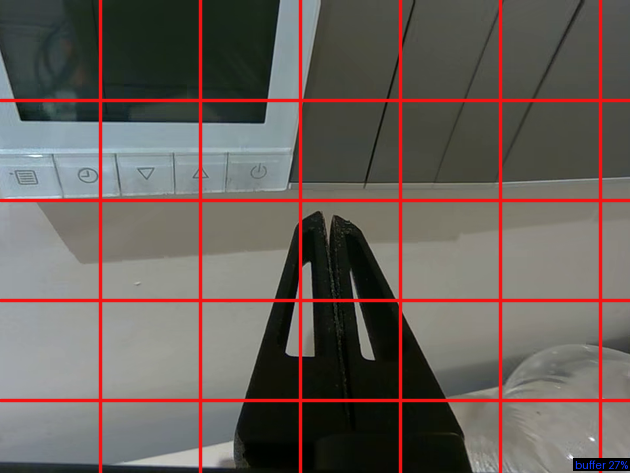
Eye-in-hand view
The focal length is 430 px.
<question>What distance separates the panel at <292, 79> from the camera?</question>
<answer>Around 12.0 cm.</answer>
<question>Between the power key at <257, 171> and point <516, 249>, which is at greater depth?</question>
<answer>Point <516, 249>.</answer>
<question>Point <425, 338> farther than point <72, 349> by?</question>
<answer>Around 8.8 cm.</answer>
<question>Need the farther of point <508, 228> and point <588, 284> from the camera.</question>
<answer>Point <588, 284>.</answer>
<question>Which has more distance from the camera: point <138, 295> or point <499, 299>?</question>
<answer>Point <499, 299>.</answer>
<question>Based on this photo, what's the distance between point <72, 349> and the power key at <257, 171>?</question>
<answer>Around 13.0 cm.</answer>
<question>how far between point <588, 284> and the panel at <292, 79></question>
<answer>Around 26.7 cm.</answer>
